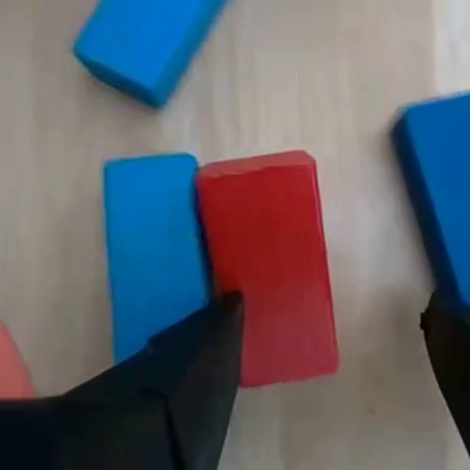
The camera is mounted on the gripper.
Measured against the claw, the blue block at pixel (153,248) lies left.
